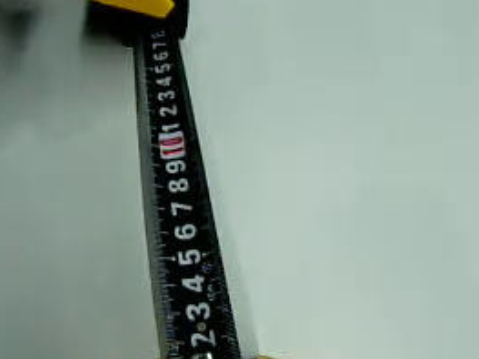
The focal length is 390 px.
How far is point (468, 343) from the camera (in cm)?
12.1
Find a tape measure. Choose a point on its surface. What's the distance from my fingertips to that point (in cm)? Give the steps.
Where the fingertips would meet: at (224, 343), depth ≈ 12.5 cm
Tape measure: at (192, 294), depth ≈ 11.9 cm
Ahead = object depth - fingertip depth = 11.9 - 12.5 = -0.6 cm
Right of the fingertips ≈ -1.1 cm
Down from the fingertips ≈ -2.1 cm
Straight-line distance = √(ahead² + right² + down²) = √((-0.6)² + (-1.1)² + (-2.1)²) = 2.4 cm
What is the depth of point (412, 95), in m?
0.185
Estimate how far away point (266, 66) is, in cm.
19.8
